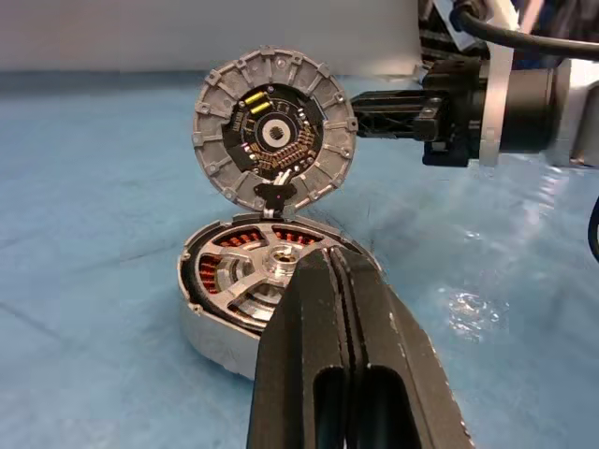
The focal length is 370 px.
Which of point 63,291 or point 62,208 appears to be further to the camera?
point 62,208

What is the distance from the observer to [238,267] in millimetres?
170

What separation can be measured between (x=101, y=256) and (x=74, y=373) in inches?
3.02

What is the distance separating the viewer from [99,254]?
20.6cm

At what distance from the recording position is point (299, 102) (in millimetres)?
202

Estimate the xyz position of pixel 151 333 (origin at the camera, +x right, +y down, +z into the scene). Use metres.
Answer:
(-0.068, 0.048, 0.168)

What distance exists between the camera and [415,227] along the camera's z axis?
302 millimetres

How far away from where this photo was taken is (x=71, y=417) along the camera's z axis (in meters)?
0.131

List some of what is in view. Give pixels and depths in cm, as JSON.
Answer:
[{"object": "lid", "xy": [276, 138], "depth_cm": 20.3}]

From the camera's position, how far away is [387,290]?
77 mm

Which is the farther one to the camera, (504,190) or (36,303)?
(504,190)

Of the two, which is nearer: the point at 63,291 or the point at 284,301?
the point at 284,301

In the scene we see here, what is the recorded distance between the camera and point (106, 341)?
16.0 centimetres

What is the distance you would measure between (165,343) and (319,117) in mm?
140

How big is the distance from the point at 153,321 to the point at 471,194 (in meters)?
0.337

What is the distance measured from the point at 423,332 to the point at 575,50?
15.6 cm

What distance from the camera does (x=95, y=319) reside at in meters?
0.169

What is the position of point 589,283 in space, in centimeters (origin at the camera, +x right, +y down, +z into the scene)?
(22.1, 4.1, 27.5)
